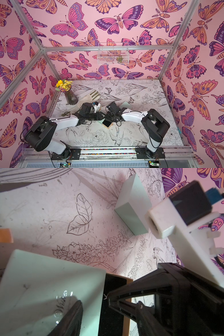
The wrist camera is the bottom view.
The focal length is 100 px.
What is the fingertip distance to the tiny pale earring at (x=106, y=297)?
4.5 cm
